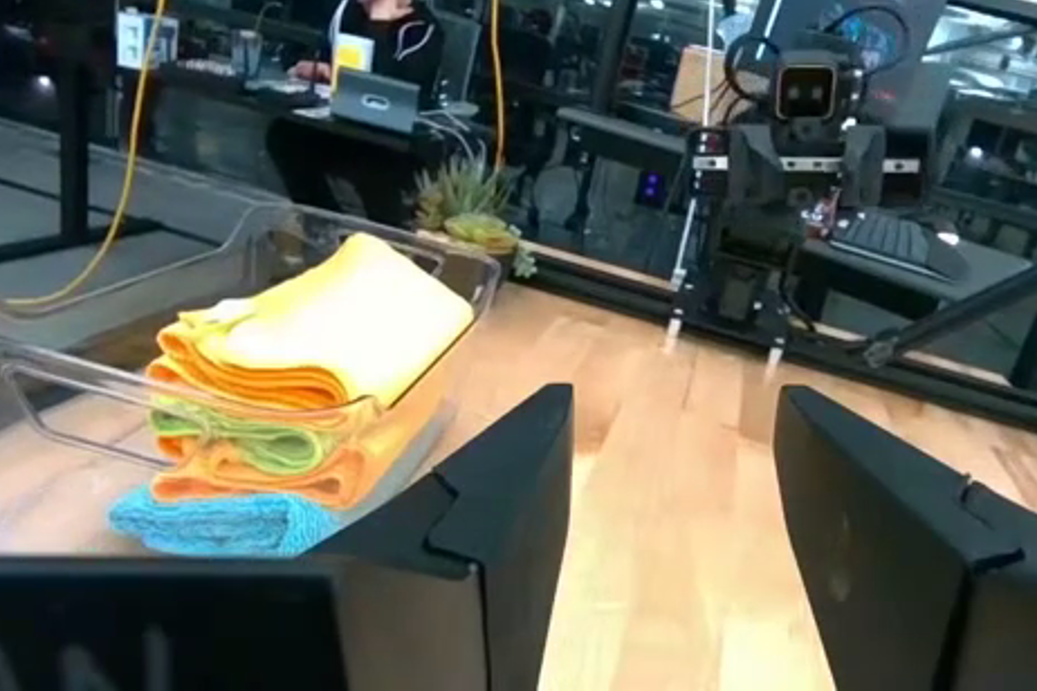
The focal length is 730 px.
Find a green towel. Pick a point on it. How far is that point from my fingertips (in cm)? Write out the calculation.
Where the fingertips would meet: at (682, 421), depth ≈ 11.0 cm
Green towel: at (286, 452), depth ≈ 32.5 cm
Forward = object depth - fingertip depth = 32.5 - 11.0 = 21.5 cm
Right of the fingertips ≈ -15.8 cm
Down from the fingertips ≈ 5.2 cm
Straight-line distance = √(forward² + right² + down²) = √(21.5² + (-15.8)² + 5.2²) = 27.2 cm
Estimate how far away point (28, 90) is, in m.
3.149
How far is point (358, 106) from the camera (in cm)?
182.8
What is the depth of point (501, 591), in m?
0.061
